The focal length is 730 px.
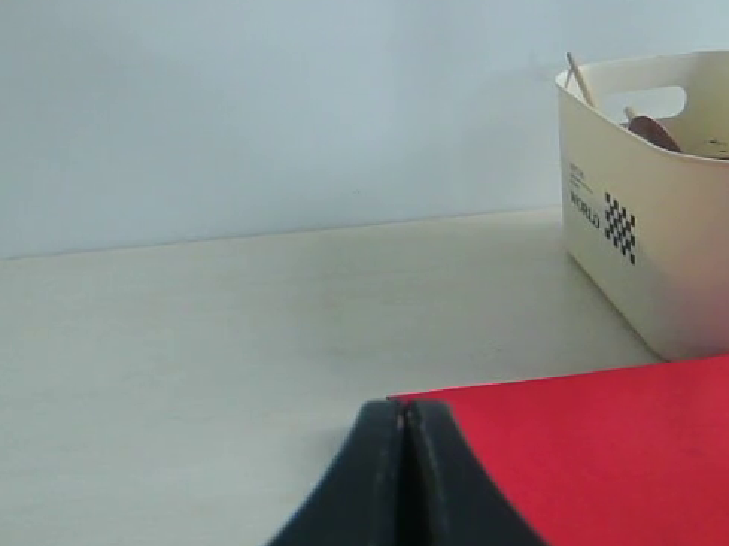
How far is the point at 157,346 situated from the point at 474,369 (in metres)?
0.227

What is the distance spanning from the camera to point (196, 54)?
1.990 feet

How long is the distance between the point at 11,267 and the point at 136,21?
0.824ft

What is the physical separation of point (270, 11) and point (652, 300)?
0.368 meters

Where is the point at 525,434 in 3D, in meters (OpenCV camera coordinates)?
(0.083, 0.084, 0.379)

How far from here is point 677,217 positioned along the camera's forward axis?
397mm

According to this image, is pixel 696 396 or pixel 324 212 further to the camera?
pixel 324 212

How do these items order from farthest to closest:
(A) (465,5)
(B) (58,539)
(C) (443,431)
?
(A) (465,5) → (B) (58,539) → (C) (443,431)

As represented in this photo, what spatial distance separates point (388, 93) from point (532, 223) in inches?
6.74

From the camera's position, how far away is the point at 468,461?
0.095 metres

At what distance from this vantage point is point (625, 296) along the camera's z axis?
0.475 metres

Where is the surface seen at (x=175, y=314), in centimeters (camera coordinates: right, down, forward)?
(-14.4, 3.1, 57.1)

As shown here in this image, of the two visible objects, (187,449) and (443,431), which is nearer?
(443,431)

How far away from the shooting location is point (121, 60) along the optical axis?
2.000ft

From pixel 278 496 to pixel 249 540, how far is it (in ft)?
0.096

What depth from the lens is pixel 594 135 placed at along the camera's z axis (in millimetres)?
473

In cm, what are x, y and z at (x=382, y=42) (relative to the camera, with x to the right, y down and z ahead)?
(1.5, -19.0, 60.1)

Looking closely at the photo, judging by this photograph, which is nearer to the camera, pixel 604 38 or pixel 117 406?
pixel 117 406

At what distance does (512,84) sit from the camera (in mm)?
619

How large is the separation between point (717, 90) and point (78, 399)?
1.740ft

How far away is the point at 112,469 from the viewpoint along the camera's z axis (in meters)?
0.424

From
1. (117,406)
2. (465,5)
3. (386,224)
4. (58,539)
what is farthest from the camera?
(386,224)

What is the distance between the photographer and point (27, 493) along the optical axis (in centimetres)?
41.5
